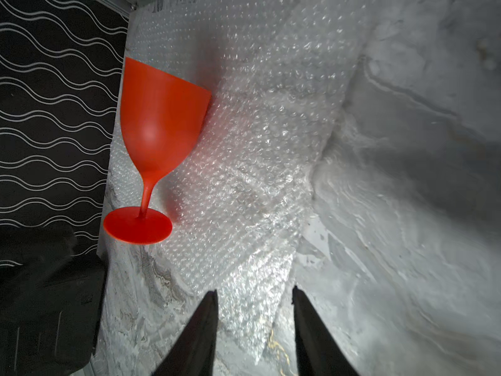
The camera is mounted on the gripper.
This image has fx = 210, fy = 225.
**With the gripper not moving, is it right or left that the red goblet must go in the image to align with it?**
Right.

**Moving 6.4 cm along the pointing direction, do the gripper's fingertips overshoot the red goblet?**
No.

